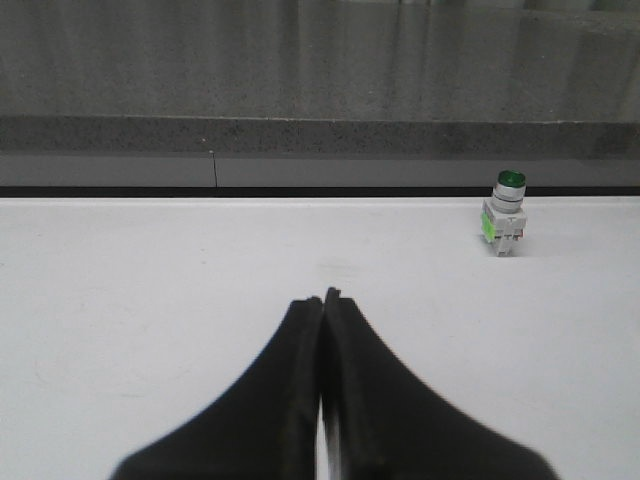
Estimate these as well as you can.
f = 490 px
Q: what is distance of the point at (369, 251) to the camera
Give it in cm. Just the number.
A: 48.6
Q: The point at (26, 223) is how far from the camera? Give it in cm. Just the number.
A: 50.1
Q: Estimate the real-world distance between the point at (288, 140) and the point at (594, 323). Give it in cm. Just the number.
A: 33.1
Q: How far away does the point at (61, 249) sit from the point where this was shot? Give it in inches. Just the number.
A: 18.4
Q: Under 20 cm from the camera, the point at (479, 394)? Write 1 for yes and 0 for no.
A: 0
